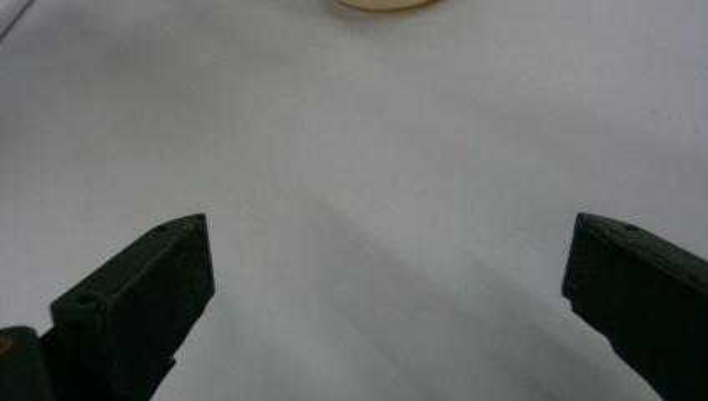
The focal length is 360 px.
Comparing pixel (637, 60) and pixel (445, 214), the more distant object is pixel (637, 60).
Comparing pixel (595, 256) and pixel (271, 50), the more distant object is pixel (271, 50).
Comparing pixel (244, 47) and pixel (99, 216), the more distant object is pixel (244, 47).
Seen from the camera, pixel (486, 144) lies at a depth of 6 inches.
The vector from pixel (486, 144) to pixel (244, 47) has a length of 6 inches.
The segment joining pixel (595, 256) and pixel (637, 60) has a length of 6 inches.
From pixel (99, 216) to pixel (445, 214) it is 6 inches.
